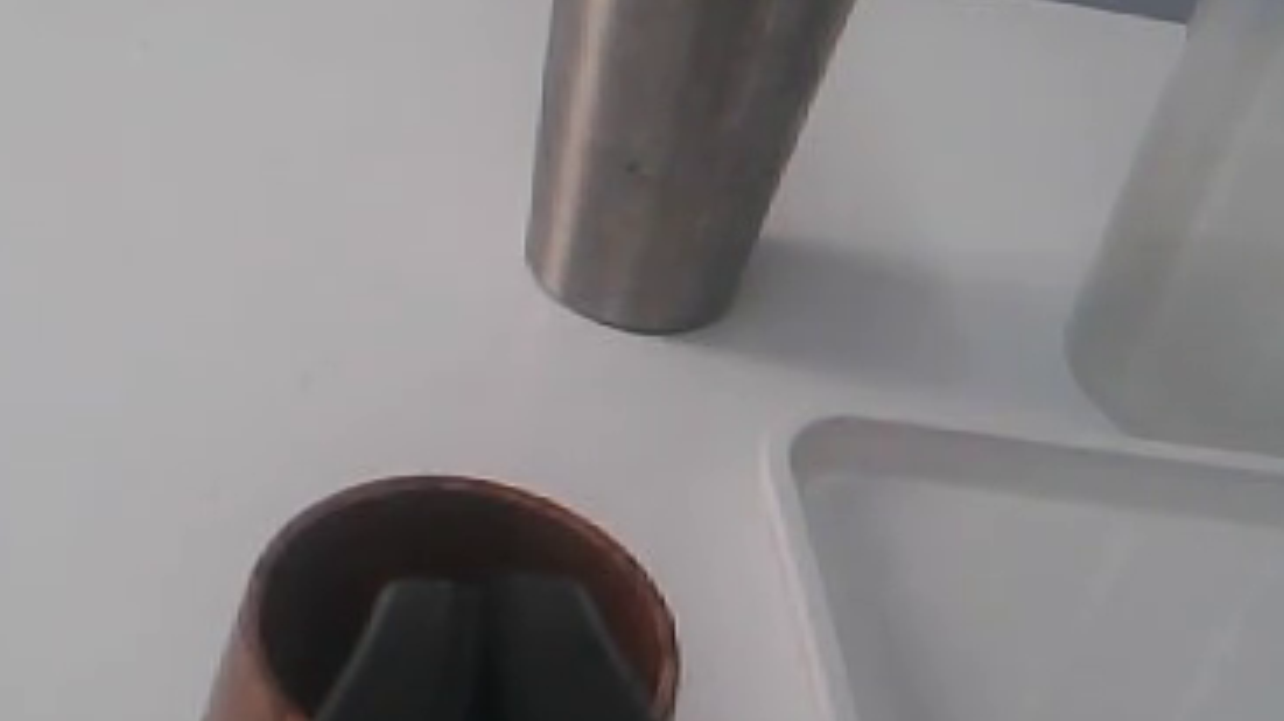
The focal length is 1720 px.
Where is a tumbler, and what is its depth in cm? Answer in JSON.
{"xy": [697, 68], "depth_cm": 41.8}
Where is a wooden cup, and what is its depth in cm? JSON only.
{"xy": [320, 558], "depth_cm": 28.0}
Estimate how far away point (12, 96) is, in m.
0.532
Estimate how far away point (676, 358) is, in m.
0.466
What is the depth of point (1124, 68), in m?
0.697
